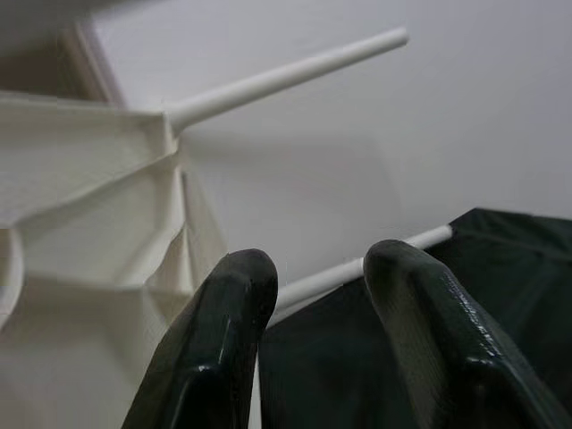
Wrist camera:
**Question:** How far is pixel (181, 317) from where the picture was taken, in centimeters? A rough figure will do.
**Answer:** The depth is 7 centimeters.

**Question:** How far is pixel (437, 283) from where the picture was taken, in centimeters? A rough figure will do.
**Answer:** The depth is 7 centimeters.

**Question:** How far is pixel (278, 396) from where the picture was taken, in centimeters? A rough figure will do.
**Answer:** The depth is 41 centimeters.

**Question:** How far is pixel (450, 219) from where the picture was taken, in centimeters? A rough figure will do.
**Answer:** The depth is 79 centimeters.

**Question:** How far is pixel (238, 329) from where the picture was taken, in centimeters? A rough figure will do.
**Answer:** The depth is 7 centimeters.

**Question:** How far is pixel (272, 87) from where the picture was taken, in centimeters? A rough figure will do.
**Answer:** The depth is 55 centimeters.

